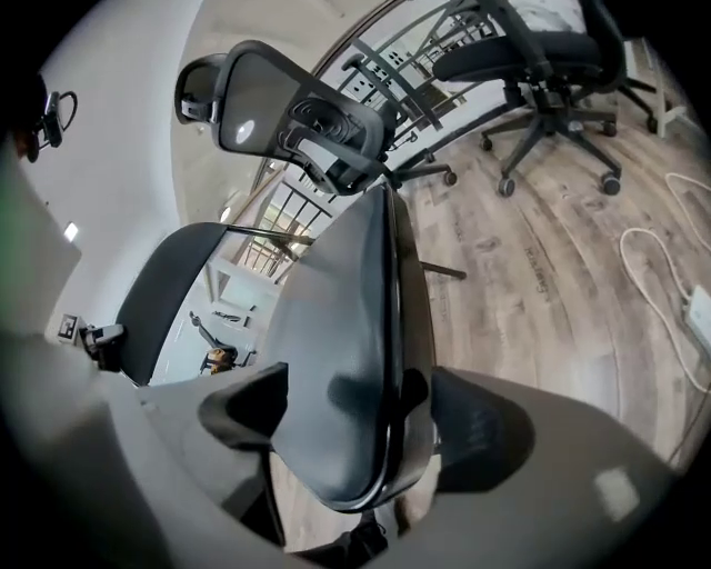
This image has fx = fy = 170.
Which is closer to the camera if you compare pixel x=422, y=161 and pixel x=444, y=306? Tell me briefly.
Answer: Between pixel x=422, y=161 and pixel x=444, y=306, the lens is nearest to pixel x=444, y=306.
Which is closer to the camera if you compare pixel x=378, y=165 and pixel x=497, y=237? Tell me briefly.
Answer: Between pixel x=378, y=165 and pixel x=497, y=237, the lens is nearest to pixel x=497, y=237.
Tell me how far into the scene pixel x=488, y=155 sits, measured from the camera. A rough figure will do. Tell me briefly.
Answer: Looking through the camera, pixel x=488, y=155 is about 22 inches away.
